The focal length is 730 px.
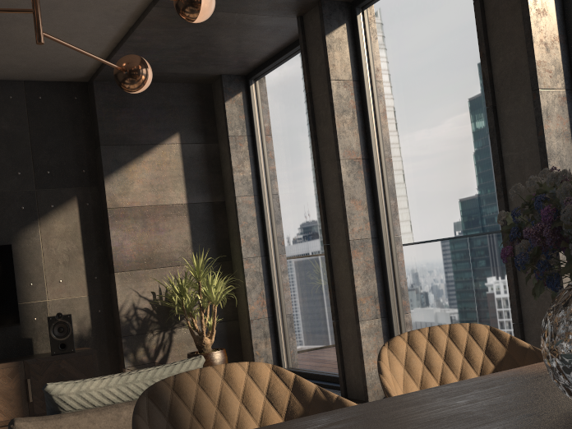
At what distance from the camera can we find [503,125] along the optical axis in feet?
13.1

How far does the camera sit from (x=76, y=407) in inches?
88.7

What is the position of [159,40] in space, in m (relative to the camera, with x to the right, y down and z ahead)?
(-1.03, -1.40, 5.99)

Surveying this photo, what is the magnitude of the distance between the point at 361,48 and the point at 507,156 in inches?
75.8

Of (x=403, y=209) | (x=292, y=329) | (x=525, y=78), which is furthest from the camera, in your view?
(x=292, y=329)

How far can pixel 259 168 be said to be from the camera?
7153mm

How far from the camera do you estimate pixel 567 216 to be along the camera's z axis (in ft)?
3.26

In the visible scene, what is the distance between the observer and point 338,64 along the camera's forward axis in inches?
216

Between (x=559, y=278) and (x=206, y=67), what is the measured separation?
6.09 metres

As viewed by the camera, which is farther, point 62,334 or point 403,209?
point 62,334

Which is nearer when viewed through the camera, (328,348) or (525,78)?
(525,78)

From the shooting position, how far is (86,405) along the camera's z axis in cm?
226

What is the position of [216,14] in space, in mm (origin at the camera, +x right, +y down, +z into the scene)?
(-520, -1497, 5548)

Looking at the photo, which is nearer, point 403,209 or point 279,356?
point 403,209

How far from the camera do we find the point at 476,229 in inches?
181

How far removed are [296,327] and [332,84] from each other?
2444 millimetres

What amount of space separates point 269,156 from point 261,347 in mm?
1846

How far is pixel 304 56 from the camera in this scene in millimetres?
5746

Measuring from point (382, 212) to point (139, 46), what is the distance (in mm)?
2446

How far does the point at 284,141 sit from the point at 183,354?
2.26 meters

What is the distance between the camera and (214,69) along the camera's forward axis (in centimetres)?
697

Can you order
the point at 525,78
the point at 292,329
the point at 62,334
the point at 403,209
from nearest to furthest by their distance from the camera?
the point at 525,78 → the point at 403,209 → the point at 62,334 → the point at 292,329

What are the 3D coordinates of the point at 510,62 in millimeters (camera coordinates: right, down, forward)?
(1202, -813, 3907)
